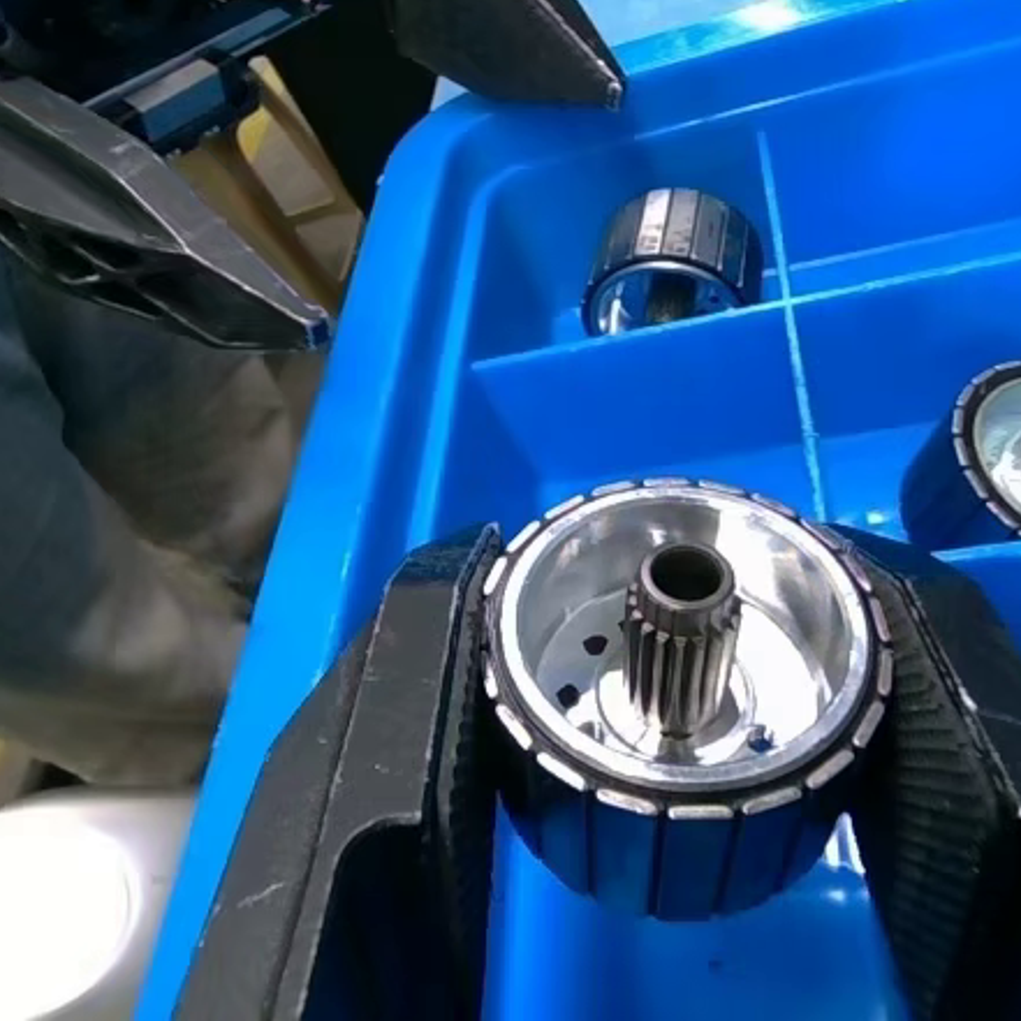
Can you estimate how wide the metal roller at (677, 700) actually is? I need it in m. Something like 0.032 m.
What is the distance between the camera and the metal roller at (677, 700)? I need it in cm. Depth: 7.3 cm.
